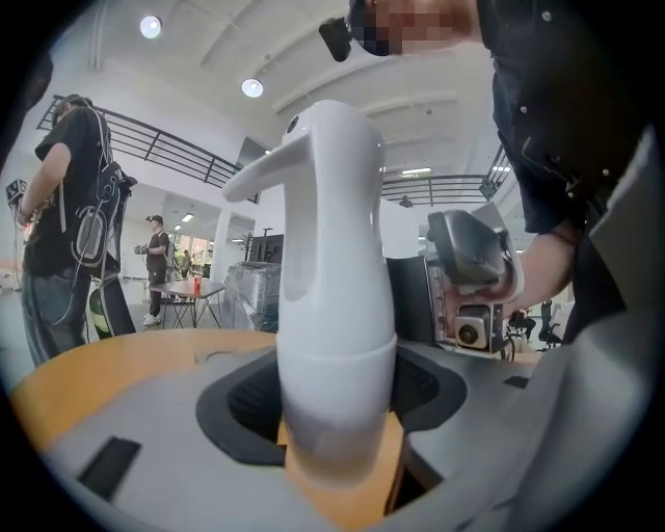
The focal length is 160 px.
**Question:** Could you estimate how far point (273, 134) is from the camera?
A. 4.49 metres
B. 2.10 metres
C. 3.07 metres
**Answer:** A.

**Question:** Find which of point (304, 356) and point (443, 300) lies farther from the camera.
A. point (443, 300)
B. point (304, 356)
**Answer:** A.

**Question:** Estimate how far from the lens point (203, 158) is.
A. 1.52 metres
B. 2.89 metres
**Answer:** B.

**Question:** Point (284, 125) is less than 3 metres from camera, true?
A. No
B. Yes
**Answer:** A.

**Question:** What's the camera depth reading for point (193, 201)?
A. 0.77 metres
B. 1.52 metres
C. 3.01 metres
D. 0.39 metres
**Answer:** C.

**Question:** If I drew a straight line from point (203, 158) to point (284, 125), how long would it be?
A. 3.47 metres
B. 2.45 metres
**Answer:** A.

**Question:** Camera-to-point (270, 232) range?
A. 0.77 metres
B. 1.68 metres
C. 8.06 metres
D. 3.68 metres
**Answer:** D.

